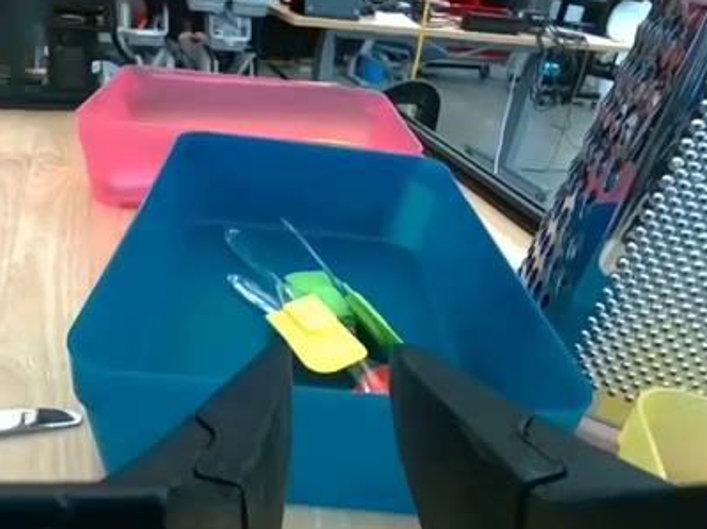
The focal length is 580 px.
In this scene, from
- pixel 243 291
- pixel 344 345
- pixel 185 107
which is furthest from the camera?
pixel 185 107

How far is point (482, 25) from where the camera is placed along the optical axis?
2.560 metres

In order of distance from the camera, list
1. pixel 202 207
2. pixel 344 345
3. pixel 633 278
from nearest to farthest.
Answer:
pixel 633 278 < pixel 344 345 < pixel 202 207

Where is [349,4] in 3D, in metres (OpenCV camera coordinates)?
(-0.018, -0.965, 2.149)

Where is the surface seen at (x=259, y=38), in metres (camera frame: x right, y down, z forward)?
(-0.350, -0.841, 2.111)

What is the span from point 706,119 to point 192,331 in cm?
24.6

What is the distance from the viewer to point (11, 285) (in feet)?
1.019

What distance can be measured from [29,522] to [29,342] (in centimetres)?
28.2

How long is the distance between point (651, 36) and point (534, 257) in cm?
11.4

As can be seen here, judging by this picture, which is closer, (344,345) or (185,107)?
(344,345)

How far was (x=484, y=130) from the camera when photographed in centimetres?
374.4

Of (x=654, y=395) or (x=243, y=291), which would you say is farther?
(x=243, y=291)

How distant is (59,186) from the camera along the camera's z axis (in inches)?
16.80

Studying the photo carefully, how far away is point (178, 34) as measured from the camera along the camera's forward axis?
204.1 centimetres

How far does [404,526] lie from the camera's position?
230 millimetres

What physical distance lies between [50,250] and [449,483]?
0.342m

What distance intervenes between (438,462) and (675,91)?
200 millimetres

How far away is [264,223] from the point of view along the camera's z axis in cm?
42.6

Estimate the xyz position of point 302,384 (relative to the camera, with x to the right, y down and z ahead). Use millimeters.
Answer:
(-26, 60, 288)

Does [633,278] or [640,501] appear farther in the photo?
[633,278]

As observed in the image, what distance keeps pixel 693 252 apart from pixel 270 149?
0.260 m

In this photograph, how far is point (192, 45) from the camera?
208.4 centimetres

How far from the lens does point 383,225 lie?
1.445 feet
